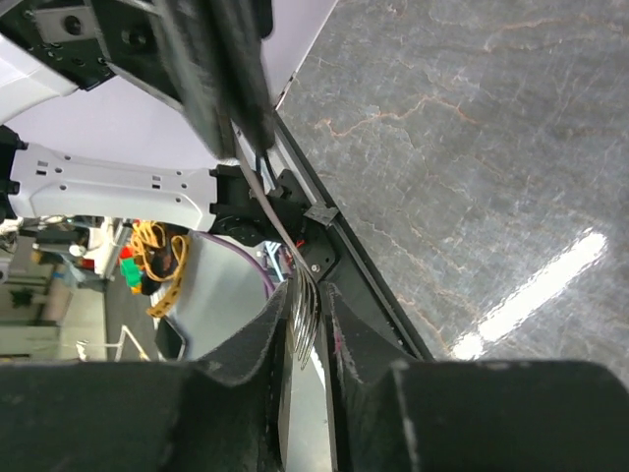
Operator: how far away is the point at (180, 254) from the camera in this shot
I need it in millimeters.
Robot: It's roughly 837 millimeters from the lens.
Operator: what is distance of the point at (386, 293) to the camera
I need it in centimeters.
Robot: I'd estimate 43.1 centimeters.
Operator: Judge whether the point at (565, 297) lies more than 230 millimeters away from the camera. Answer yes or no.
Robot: Yes
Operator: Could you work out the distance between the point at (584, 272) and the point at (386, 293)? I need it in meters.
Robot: That's roughly 0.192 meters.
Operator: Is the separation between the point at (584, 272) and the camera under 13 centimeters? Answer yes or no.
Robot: No
